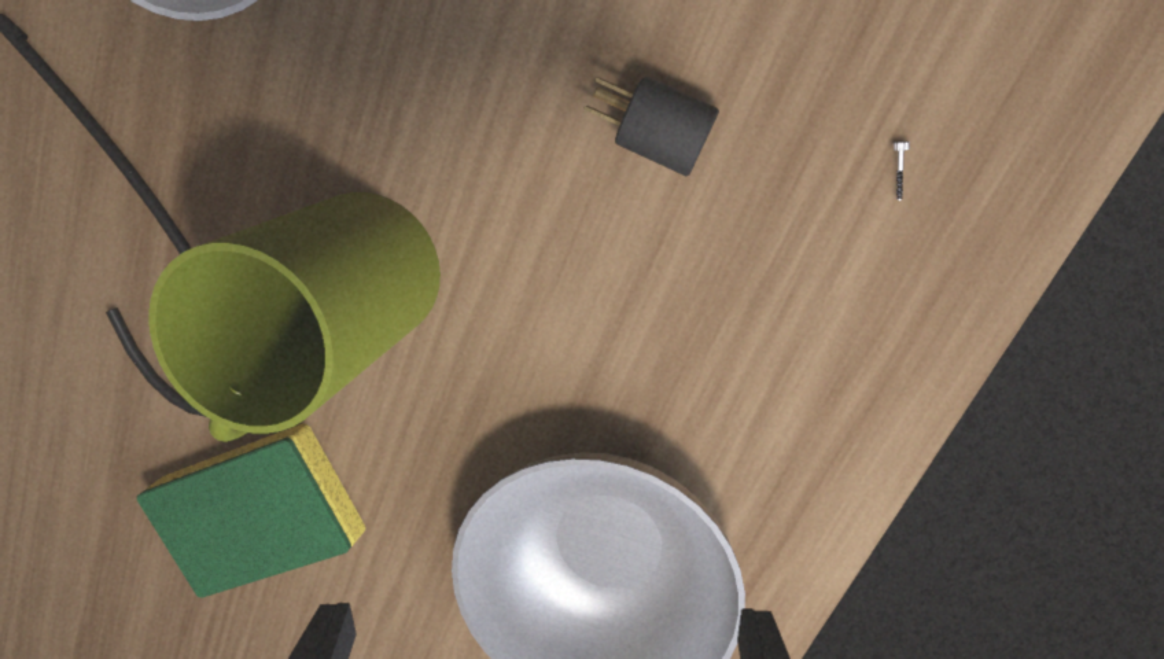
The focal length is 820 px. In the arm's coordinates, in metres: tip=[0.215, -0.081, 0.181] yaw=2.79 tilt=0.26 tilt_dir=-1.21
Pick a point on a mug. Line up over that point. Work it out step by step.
Mug: at (268, 328)
Where the gripper would land: (678, 257)
Error right in the image ~ -0.189 m
Error up in the image ~ -0.031 m
Image right, in the arm's axes = (cos(yaw), sin(yaw)) = (cos(2.79), sin(2.79)) = (-0.939, 0.344)
Image up, in the arm's axes = (-sin(yaw), cos(yaw)) = (-0.344, -0.939)
Move = error right * image right + error up * image up = -0.189 * (-0.939, 0.344) + (-0.031) * (-0.344, -0.939) = (0.188, -0.036) m
New position = tip + move = (0.215, -0.081) + (0.188, -0.036) = (0.403, -0.117) m
Distance to move = sqrt(0.188**2 + (-0.036)**2) = 0.191 m
Lined up before the move (within 0.02 m)? 0.191 >= 0.02, so no
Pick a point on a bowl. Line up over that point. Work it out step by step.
Bowl: at (596, 566)
Where the gripper would land: (678, 257)
Error right in the image ~ -0.037 m
Error up in the image ~ -0.174 m
Image right, in the arm's axes = (cos(yaw), sin(yaw)) = (cos(2.79), sin(2.79)) = (-0.939, 0.344)
Image up, in the arm's axes = (-sin(yaw), cos(yaw)) = (-0.344, -0.939)
Move = error right * image right + error up * image up = -0.037 * (-0.939, 0.344) + (-0.174) * (-0.344, -0.939) = (0.095, 0.151) m
New position = tip + move = (0.215, -0.081) + (0.095, 0.151) = (0.310, 0.070) m
Distance to move = sqrt(0.095**2 + 0.151**2) = 0.178 m
Lined up before the move (within 0.02 m)? 0.178 >= 0.02, so no
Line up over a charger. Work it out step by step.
Charger: at (659, 122)
Where the gripper would land: (678, 257)
Error right in the image ~ -0.007 m
Error up in the image ~ 0.066 m
Image right, in the arm's axes = (cos(yaw), sin(yaw)) = (cos(2.79), sin(2.79)) = (-0.939, 0.344)
Image up, in the arm's axes = (-sin(yaw), cos(yaw)) = (-0.344, -0.939)
Move = error right * image right + error up * image up = -0.007 * (-0.939, 0.344) + 0.066 * (-0.344, -0.939) = (-0.016, -0.064) m
New position = tip + move = (0.215, -0.081) + (-0.016, -0.064) = (0.199, -0.145) m
Distance to move = sqrt((-0.016)**2 + (-0.064)**2) = 0.066 m
Lined up before the move (within 0.02 m)? 0.066 >= 0.02, so no
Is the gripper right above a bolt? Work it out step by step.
Bolt: at (901, 165)
Where the gripper would land: (678, 257)
Error right in the image ~ 0.094 m
Error up in the image ~ 0.047 m
Image right, in the arm's axes = (cos(yaw), sin(yaw)) = (cos(2.79), sin(2.79)) = (-0.939, 0.344)
Image up, in the arm's axes = (-sin(yaw), cos(yaw)) = (-0.344, -0.939)
Move = error right * image right + error up * image up = 0.094 * (-0.939, 0.344) + 0.047 * (-0.344, -0.939) = (-0.104, -0.012) m
New position = tip + move = (0.215, -0.081) + (-0.104, -0.012) = (0.111, -0.093) m
Distance to move = sqrt((-0.104)**2 + (-0.012)**2) = 0.105 m
Lined up (within 0.02 m)? 0.105 >= 0.02, so no
